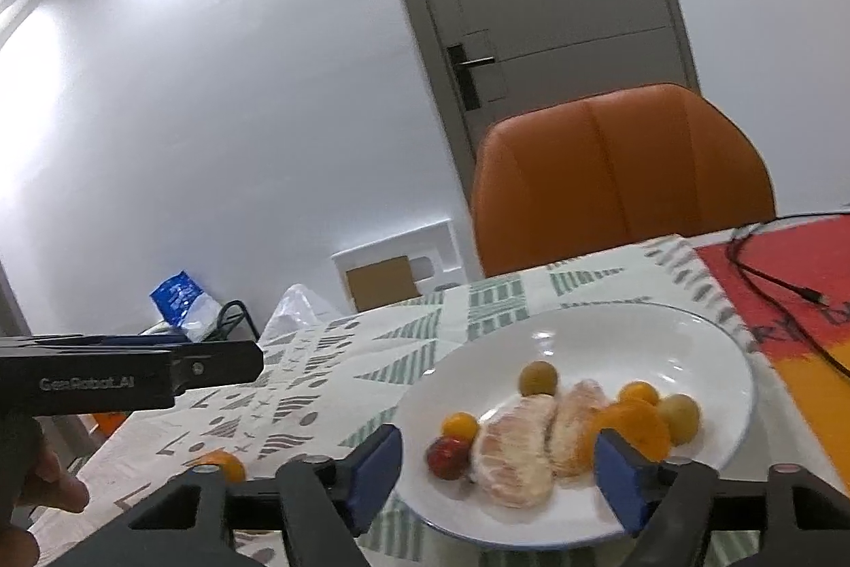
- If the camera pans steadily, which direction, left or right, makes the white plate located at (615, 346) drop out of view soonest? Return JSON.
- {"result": "left"}
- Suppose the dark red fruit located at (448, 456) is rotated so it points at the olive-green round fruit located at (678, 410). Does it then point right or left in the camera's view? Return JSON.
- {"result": "right"}
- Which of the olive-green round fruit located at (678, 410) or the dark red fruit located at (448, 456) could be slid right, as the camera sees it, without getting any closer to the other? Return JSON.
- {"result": "the olive-green round fruit"}
